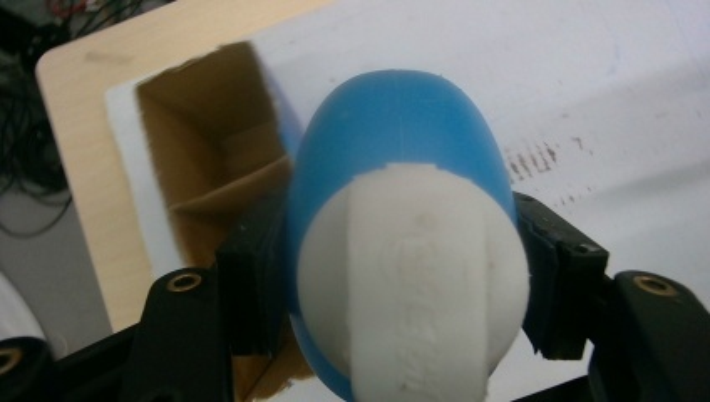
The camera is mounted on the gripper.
What's the range from the camera to point <173, 220>? Report lengths in centimeters.
26.3
How far away does point <402, 163> sit from the point where this was shot? Report lengths in centimeters.
7.1
Let me know the depth of point <161, 47>. Report lengths in centimeters.
46.5
